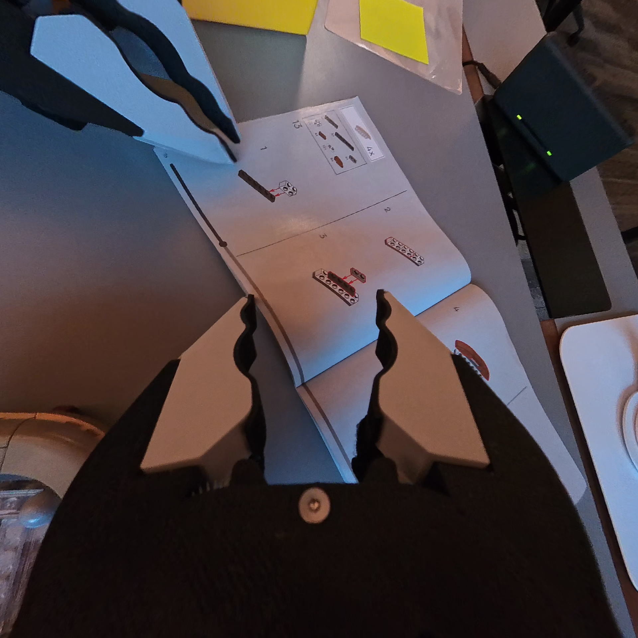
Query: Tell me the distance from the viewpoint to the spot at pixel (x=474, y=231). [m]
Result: It's 0.249 m away.
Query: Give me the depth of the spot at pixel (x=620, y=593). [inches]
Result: Roughly 8.3 in from the viewpoint.
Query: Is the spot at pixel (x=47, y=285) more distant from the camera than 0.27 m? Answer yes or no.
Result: no
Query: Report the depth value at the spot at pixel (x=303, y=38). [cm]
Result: Maybe 23.6 cm.
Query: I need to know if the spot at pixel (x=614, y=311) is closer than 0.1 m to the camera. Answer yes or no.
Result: no
